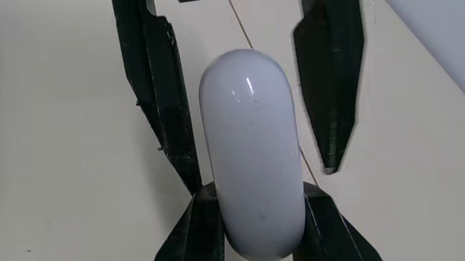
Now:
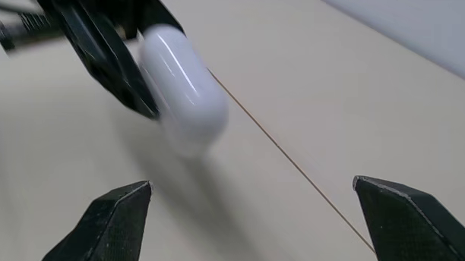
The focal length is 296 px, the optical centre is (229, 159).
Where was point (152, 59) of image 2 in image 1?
moved
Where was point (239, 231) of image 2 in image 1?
hidden
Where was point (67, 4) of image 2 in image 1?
moved
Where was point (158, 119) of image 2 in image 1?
moved
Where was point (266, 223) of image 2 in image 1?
hidden
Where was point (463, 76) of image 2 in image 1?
out of view
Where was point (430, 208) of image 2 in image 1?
on the gripper
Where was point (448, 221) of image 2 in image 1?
on the gripper
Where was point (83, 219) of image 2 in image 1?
on the gripper
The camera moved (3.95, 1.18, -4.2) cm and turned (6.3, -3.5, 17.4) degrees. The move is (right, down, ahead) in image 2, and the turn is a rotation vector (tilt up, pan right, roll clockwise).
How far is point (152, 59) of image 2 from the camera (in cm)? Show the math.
Same point in image 1: it moved, so can't triangulate
Estimated depth ≈ 12.5 cm
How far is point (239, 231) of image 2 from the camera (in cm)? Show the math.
Same point in image 1: hidden, so can't triangulate
Estimated depth ≈ 23.9 cm
